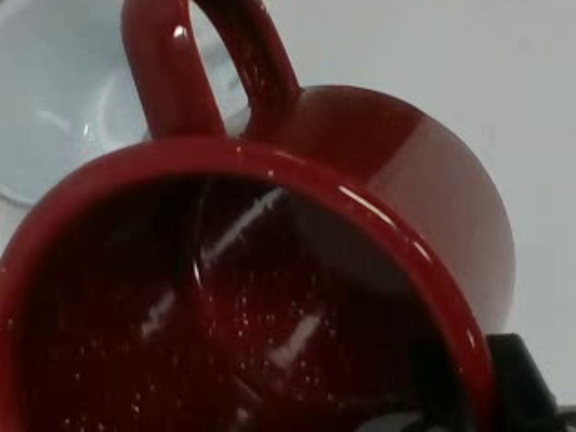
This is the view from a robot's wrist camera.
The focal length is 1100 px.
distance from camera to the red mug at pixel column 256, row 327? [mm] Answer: About 247 millimetres.
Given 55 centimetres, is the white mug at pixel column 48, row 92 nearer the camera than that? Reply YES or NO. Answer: YES
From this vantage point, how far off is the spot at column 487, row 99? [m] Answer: Close to 0.409 metres.
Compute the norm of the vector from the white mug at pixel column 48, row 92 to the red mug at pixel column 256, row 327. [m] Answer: Roughly 0.202 metres in a straight line.
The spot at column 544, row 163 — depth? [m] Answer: It's about 0.397 metres away.
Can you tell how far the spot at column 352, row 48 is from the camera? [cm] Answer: That's 43.1 centimetres.
